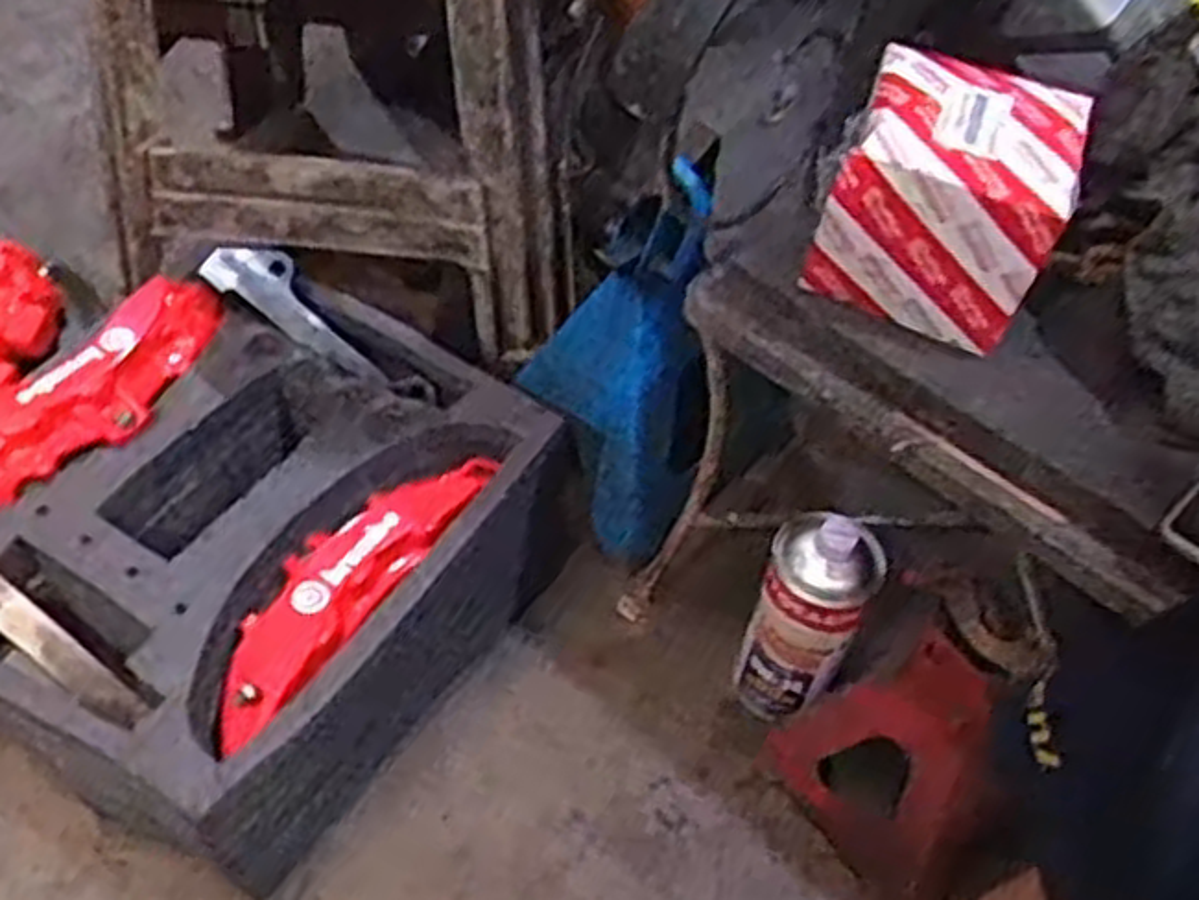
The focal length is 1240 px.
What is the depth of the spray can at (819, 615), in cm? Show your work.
Endpoints: (839, 513), (777, 719)
Real span: about 16.9 cm
Span in the image = sqrt((839 - 777)^2 + (719 - 513)^2) = 215 px
Depth = focal length * real span / span in the image = 1240 * 16.9 / 215 = 97.5 cm
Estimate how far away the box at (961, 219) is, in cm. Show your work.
Endpoints: (1007, 71), (906, 329)
Real span: about 16.9 cm
Span in the image = sqrt((1007 - 906)^2 + (329 - 71)^2) = 277 px
Depth = focal length * real span / span in the image = 1240 * 16.9 / 277 = 75.7 cm
